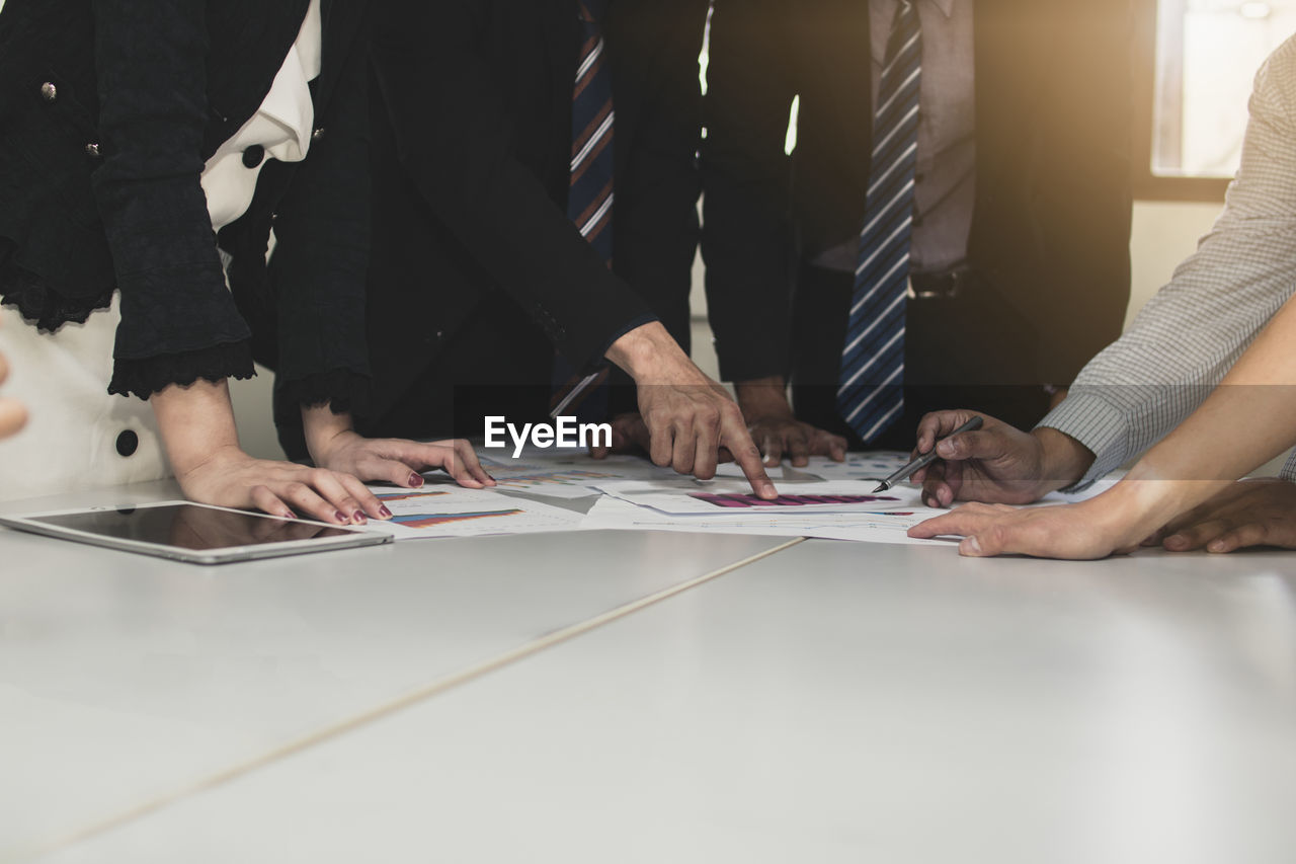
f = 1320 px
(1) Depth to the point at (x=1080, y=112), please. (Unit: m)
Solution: I'd say 1.780 m.
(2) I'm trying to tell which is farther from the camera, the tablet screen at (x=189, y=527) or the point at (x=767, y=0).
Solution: That would be the point at (x=767, y=0).
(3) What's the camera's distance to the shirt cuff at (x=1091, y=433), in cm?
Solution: That's 125.3 cm.
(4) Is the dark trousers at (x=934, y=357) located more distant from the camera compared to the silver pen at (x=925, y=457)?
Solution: yes
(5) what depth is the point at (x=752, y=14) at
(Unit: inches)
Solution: I'd estimate 71.6 in.
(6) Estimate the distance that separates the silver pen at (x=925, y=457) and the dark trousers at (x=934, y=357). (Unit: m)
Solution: Just about 0.713 m.
